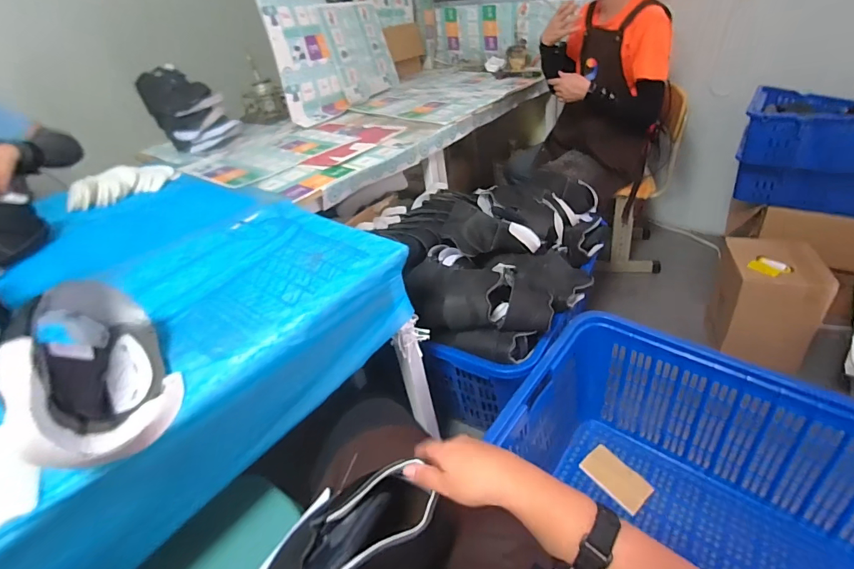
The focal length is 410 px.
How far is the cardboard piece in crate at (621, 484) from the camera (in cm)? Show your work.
Endpoints: (588, 452), (645, 503)
True size ≈ 20.7 cm
Size in pixels = √((645 − 588)² + (503 − 452)²) = 76 px
Depth = focal length × true size ÷ size in pixels = 410 × 20.7 ÷ 76 = 111.7 cm
